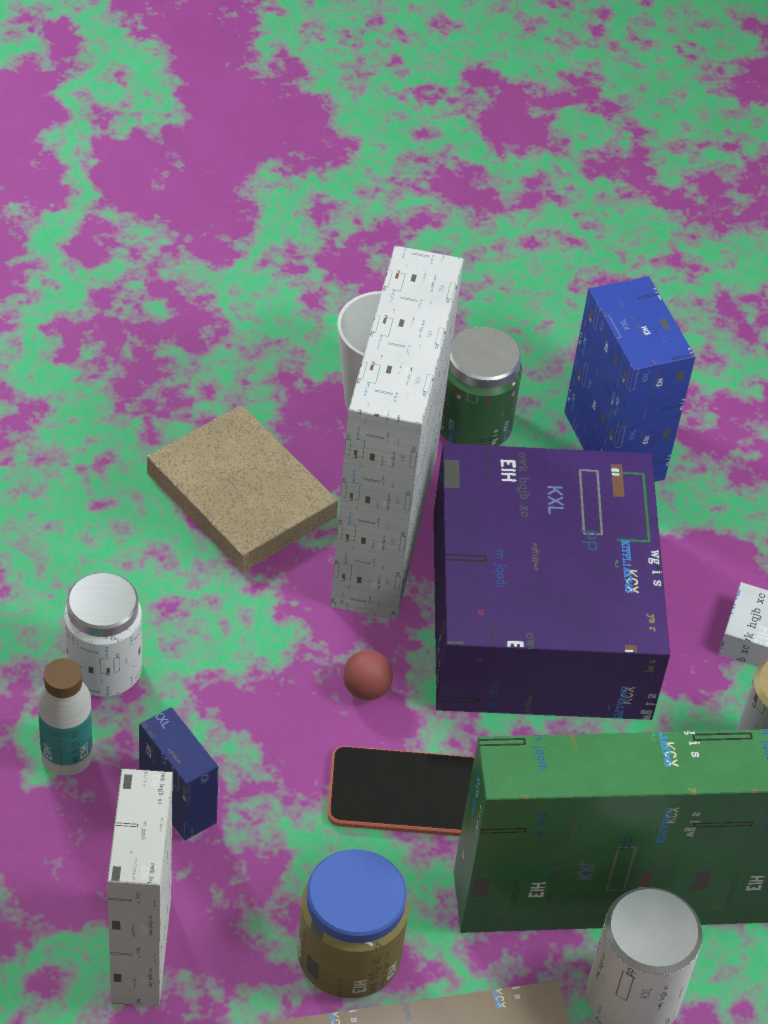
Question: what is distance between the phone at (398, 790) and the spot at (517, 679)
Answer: Approximately 0.5 ft.

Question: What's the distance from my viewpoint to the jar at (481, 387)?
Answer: It's roughly 7.2 ft from the lens.

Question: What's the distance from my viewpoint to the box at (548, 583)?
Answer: The box at (548, 583) sits about 6.7 ft away.

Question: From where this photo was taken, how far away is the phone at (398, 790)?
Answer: 6.6 ft or so.

